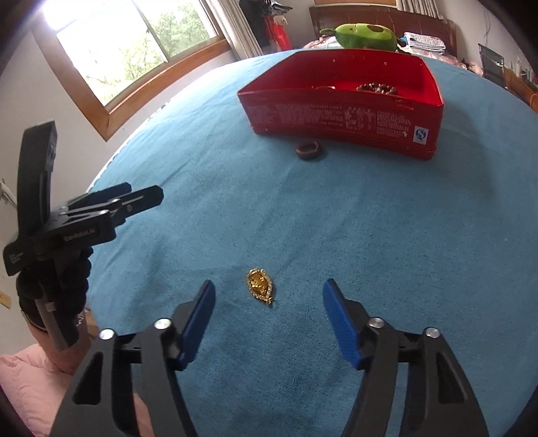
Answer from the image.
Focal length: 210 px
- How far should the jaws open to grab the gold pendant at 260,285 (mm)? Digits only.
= 21
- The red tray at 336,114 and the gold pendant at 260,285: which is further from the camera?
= red tray
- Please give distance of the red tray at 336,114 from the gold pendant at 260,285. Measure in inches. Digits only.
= 7.2
